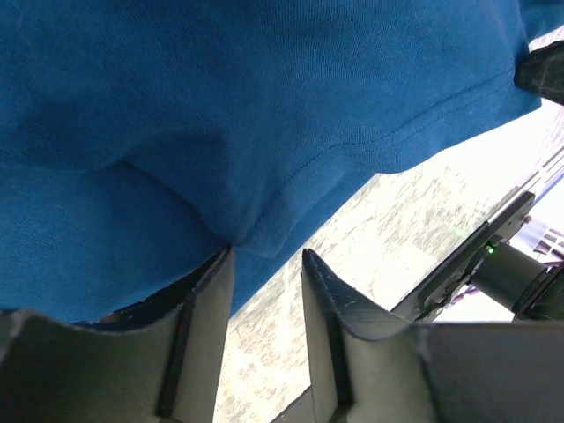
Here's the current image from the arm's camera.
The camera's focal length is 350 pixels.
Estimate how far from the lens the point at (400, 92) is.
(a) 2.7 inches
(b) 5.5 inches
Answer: (b)
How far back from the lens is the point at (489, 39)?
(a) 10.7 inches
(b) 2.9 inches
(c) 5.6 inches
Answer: (c)
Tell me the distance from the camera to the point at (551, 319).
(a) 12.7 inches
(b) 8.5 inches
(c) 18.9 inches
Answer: (a)
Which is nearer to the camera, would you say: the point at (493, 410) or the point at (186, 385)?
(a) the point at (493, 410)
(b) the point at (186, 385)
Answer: (a)
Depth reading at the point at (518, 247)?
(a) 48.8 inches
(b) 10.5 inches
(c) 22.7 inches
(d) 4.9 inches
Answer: (c)
